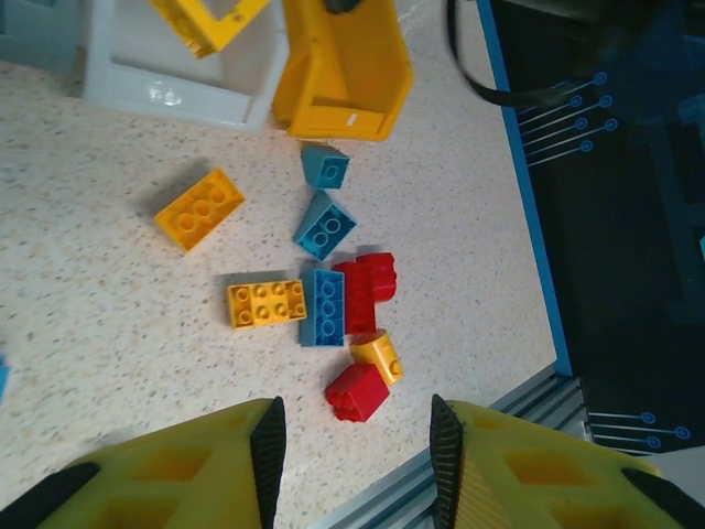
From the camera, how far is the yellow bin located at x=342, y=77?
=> ~45 cm.
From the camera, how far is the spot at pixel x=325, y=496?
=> ~35 cm.
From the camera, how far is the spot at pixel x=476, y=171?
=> ~60 cm.
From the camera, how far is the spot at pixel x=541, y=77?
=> ~71 cm.
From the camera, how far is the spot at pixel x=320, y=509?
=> ~34 cm.
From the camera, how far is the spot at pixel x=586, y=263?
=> ~69 cm.
